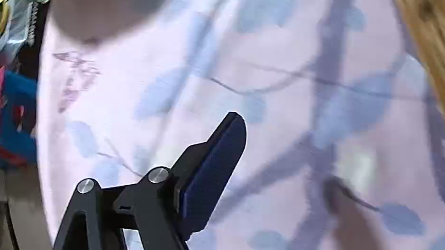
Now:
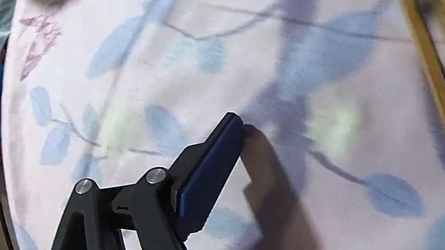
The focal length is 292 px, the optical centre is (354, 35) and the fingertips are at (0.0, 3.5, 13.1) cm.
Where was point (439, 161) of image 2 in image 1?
[439, 195]
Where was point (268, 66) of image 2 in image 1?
[304, 120]
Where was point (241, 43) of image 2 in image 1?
[280, 99]
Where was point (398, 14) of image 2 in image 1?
[410, 74]
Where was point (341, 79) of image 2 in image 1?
[363, 131]
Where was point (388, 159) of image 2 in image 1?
[399, 193]
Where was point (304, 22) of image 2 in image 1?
[331, 82]
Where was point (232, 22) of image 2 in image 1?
[270, 80]
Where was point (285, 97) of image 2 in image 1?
[318, 145]
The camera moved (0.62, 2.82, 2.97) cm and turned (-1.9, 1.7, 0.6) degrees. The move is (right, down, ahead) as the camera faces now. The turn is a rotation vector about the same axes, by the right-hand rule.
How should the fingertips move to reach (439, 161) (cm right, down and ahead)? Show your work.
In image 1: (439, 195)
Lens distortion: too large to triangulate
Depth by eye ≈ 11.2 cm
Right of the camera ≈ 3.6 cm
Down from the camera ≈ 5.3 cm
Offset = (right, down, depth) − fingertips = (3.6, 5.3, 11.2) − (0.0, 3.5, 13.1) = (3.6, 1.8, -1.9) cm
Between the fingers? maybe
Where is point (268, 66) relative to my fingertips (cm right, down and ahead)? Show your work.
In image 1: (304, 120)
Lens distortion: small
Corrected for the turn = (304, 120) rotated by (1.9, -1.7, -0.6) degrees = (296, 111)
Shift in y = 111 − 66 = 45 px
Pixels from centre = 111 − 35 = 76 px
Depth = (focal length × move down − pixels from centre × move ahead) / shift = (292 × 2.82 − 76 × 2.97) / 45 = (823.44 − 225.72) / 45 = 597.72 / 45 = 13.3 cm
Right of the camera ≈ -4.1 cm
Down from the camera ≈ 1.4 cm
Offset = (right, down, depth) − fingertips = (-4.1, 1.4, 13.3) − (0.0, 3.5, 13.1) = (-4.1, -2.1, 0.2) cm
Between the fingers? no
